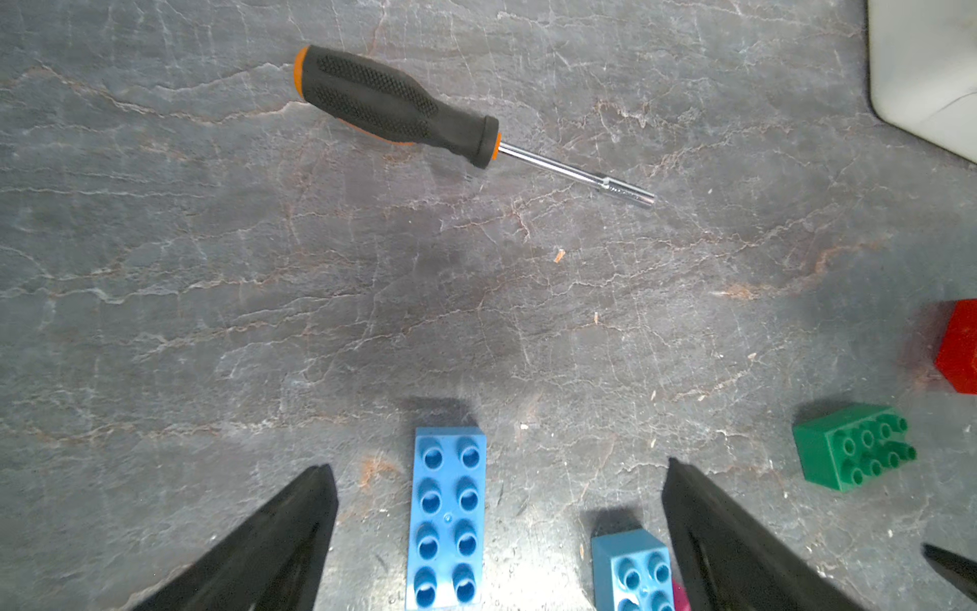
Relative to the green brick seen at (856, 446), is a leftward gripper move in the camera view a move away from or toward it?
away from

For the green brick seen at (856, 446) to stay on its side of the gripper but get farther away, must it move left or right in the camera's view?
right

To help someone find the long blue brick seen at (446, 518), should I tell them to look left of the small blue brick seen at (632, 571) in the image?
yes

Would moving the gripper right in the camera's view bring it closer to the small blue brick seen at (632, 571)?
yes

